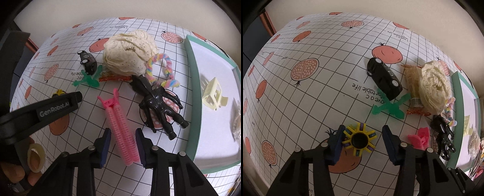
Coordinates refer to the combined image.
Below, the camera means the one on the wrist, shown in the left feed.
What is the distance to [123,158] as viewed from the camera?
0.119 m

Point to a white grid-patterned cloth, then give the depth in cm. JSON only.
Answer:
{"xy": [173, 45], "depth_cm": 17.9}

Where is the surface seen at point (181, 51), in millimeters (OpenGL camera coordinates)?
(153, 140, -169)

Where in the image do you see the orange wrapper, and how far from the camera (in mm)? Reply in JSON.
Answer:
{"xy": [114, 78], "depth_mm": 171}

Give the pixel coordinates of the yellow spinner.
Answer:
[59,92]

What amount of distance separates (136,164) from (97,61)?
0.741ft

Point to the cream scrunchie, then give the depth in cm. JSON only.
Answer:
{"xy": [129, 52], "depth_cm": 13.6}

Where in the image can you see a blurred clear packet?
[237,125]

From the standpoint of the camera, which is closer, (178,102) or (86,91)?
(178,102)

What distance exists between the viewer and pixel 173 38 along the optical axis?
0.611 ft

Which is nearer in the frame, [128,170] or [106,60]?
[128,170]

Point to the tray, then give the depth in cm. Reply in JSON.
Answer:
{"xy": [194, 84], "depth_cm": 13.2}

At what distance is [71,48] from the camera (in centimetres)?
25.4

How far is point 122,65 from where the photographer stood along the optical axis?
142 mm

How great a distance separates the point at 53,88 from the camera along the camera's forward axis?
0.682 feet

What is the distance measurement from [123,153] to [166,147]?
67 millimetres

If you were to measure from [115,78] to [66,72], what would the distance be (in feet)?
0.515

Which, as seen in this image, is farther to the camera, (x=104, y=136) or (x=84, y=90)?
(x=84, y=90)

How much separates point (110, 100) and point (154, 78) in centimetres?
9.0

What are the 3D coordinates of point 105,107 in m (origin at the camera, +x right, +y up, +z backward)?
(-0.025, -0.002, -0.146)

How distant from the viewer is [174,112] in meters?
0.112

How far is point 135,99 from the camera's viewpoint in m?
0.156

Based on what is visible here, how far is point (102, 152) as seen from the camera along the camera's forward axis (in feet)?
0.242
